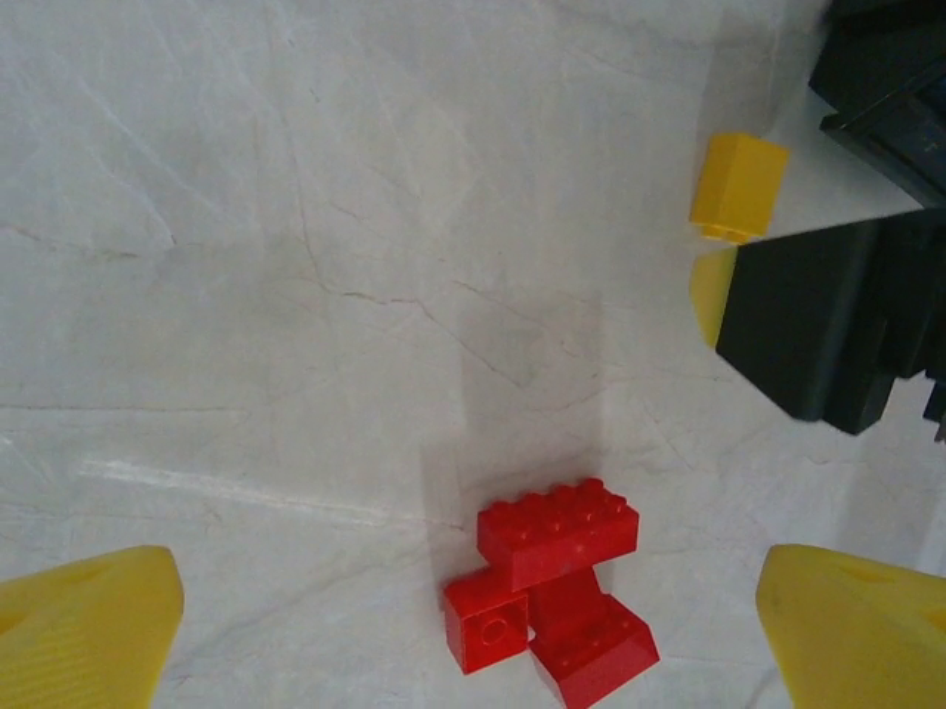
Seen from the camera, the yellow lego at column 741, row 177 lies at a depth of 9.6 inches.
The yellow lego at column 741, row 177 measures 1.4 inches across.
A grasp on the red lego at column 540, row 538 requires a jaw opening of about 1.3 inches.
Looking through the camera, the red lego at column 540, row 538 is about 9.2 inches away.
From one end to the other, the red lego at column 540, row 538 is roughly 2.6 inches.
